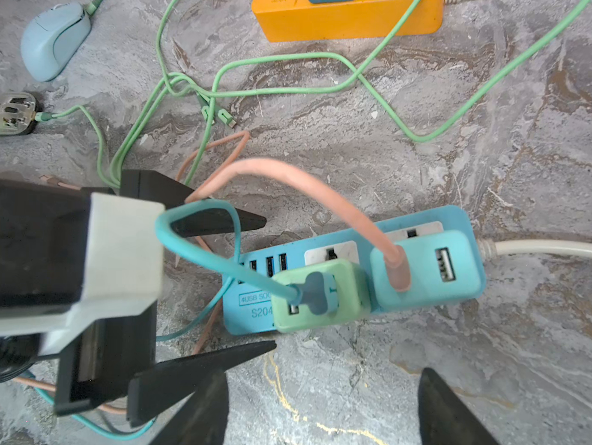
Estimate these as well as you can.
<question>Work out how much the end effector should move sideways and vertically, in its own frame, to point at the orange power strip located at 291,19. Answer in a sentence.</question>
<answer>It's 3.1 cm to the left and 12.3 cm up.</answer>
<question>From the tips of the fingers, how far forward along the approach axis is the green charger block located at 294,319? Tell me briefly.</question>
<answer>3.7 cm ahead.</answer>
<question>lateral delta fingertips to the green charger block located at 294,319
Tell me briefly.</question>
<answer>From here, 1.5 cm to the left.</answer>
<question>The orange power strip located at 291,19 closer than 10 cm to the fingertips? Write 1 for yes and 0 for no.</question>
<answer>0</answer>
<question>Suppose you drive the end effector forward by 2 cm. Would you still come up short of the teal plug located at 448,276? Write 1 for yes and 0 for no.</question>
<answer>1</answer>
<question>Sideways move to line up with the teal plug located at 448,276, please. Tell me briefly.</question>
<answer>Around 5.2 cm to the right.</answer>
